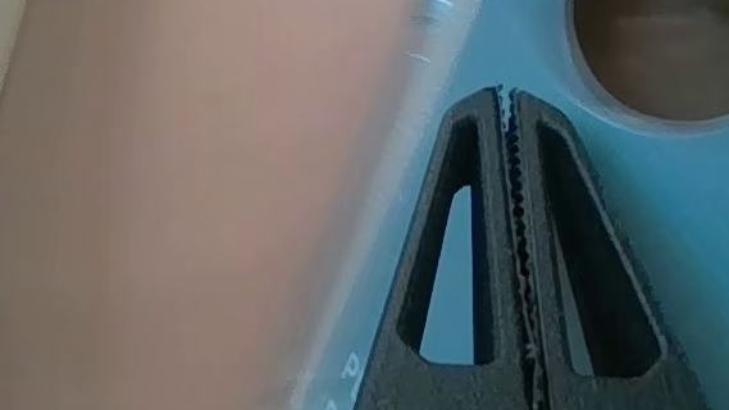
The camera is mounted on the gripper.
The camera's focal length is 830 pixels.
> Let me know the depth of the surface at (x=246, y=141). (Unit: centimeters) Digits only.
30.2
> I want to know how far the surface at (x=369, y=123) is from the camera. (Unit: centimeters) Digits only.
25.3
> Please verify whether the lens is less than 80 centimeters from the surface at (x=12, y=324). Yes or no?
Yes
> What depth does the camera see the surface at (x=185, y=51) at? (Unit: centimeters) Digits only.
33.4
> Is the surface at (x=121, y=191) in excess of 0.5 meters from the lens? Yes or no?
No
